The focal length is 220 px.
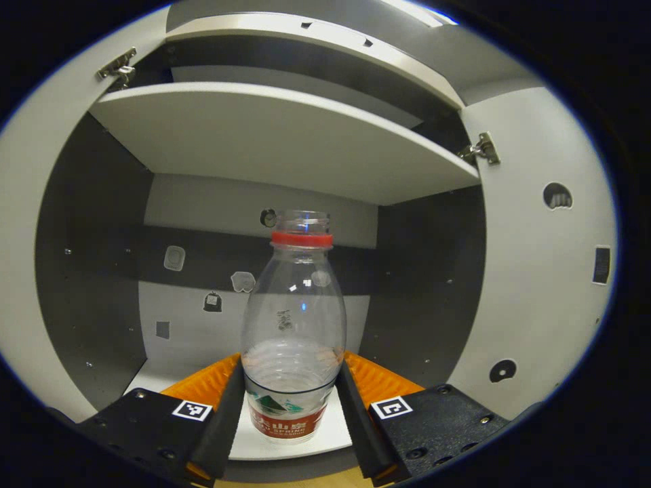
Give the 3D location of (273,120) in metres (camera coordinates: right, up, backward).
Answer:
(-0.045, 0.139, -0.176)

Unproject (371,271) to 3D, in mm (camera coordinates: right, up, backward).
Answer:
(99, -65, -452)

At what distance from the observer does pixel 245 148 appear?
0.765 ft

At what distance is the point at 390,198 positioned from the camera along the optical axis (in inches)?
15.58

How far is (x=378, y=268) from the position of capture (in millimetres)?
447

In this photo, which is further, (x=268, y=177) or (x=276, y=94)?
(x=268, y=177)

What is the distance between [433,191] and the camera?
32.1 cm

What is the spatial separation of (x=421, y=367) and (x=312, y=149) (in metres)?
0.40

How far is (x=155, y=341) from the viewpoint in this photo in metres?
0.27

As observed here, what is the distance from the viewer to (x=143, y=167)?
23.0cm

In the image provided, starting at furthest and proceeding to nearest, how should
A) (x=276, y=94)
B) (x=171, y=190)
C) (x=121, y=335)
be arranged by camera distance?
(x=171, y=190) → (x=121, y=335) → (x=276, y=94)

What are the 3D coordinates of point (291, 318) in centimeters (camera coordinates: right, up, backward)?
(-1.4, -3.7, -8.8)

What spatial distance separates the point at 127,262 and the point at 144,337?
7.00 inches

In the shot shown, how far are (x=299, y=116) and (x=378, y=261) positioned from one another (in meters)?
0.36

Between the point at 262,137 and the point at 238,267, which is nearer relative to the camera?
the point at 262,137

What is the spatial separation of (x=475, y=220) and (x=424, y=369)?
0.27m

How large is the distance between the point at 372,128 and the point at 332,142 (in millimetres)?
53

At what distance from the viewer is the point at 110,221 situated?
0.543 ft

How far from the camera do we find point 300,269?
0.09 metres

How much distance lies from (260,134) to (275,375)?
245mm

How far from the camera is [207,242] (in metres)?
0.32

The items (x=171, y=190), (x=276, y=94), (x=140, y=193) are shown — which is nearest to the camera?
(x=276, y=94)
